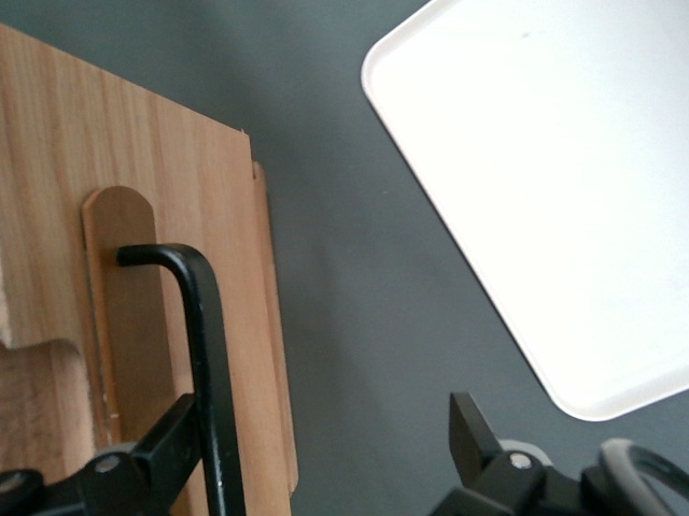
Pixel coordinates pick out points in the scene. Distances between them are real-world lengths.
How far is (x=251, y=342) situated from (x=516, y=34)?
1.090 feet

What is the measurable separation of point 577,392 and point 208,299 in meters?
0.35

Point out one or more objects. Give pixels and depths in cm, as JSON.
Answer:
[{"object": "black handle", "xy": [205, 356], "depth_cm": 13.3}]

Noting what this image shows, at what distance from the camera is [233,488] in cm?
12.9

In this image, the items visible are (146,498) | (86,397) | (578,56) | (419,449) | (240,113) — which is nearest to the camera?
(146,498)

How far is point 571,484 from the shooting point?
95 mm

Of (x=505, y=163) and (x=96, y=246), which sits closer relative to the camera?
(x=96, y=246)

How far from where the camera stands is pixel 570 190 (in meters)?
0.35

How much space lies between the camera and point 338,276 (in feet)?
1.37

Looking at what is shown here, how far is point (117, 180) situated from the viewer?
170 mm

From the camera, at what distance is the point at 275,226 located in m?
0.43

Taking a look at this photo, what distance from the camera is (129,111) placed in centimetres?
18.2

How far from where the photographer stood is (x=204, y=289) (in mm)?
141

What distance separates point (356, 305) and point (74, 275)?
0.965 ft

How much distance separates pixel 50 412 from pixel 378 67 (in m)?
0.36

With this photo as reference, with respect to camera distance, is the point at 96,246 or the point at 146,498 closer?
the point at 146,498

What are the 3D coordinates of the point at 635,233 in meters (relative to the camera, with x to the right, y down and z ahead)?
(0.235, -0.020, 0.338)

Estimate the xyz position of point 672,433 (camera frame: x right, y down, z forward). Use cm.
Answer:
(26.9, 14.6, 34.2)
